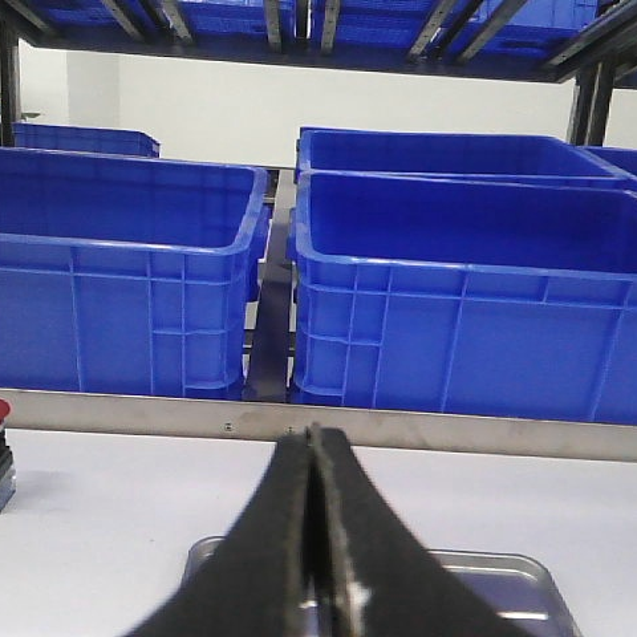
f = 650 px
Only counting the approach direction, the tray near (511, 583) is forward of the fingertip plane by 238 mm.
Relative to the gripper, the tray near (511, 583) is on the right.
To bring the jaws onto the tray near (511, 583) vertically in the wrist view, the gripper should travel 247 mm down.
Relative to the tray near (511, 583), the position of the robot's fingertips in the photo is higher.
